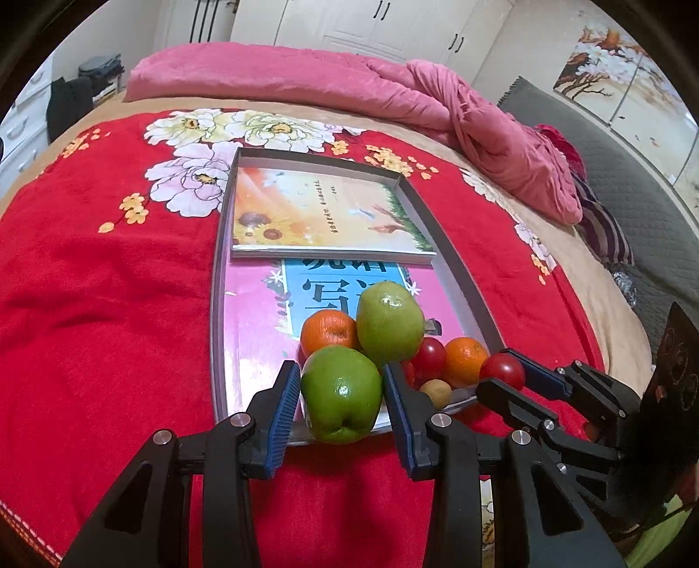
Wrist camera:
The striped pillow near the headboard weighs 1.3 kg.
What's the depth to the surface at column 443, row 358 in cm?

18.6cm

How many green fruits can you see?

There are two green fruits.

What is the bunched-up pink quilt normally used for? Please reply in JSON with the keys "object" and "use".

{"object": "pink quilt", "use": "keeping warm in bed"}

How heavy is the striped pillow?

1.3 kg

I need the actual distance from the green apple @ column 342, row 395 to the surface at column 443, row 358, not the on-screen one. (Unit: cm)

10.8cm

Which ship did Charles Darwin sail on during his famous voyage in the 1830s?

HMS Beagle

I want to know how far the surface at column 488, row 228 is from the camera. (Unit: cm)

37.2cm

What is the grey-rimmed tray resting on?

A red floral bed cover

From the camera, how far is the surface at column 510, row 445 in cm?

6.1cm

